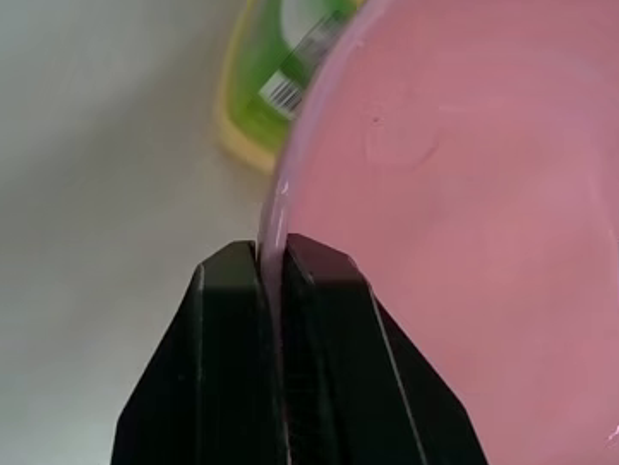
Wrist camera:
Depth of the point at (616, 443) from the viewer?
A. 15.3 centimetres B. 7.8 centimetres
A

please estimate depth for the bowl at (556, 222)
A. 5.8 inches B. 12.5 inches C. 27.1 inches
A

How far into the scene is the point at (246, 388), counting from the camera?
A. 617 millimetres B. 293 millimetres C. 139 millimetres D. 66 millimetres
D

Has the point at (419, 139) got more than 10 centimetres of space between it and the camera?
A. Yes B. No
A

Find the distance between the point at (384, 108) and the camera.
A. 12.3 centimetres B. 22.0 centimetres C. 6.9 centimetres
A

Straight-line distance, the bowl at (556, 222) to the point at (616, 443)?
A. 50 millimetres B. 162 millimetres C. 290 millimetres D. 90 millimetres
A

